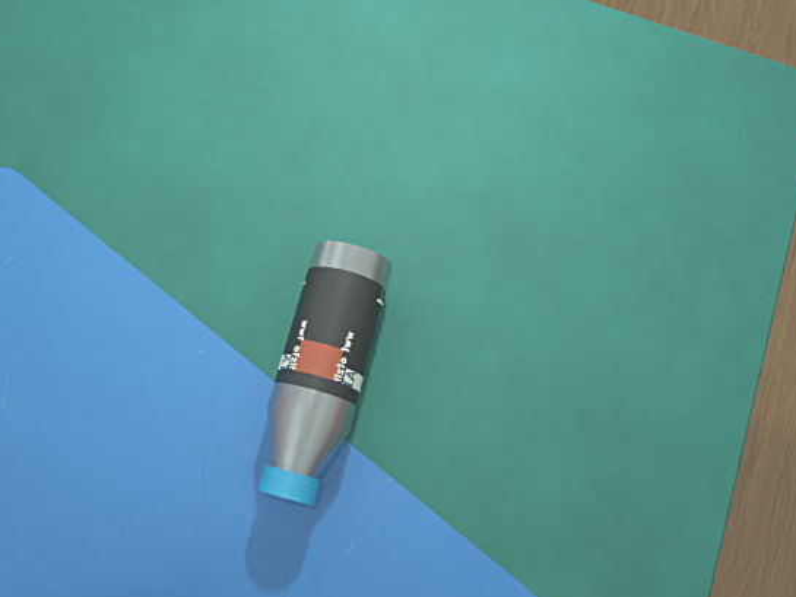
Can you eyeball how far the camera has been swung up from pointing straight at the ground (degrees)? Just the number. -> 15
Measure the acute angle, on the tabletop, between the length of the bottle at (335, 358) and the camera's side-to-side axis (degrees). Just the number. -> 76
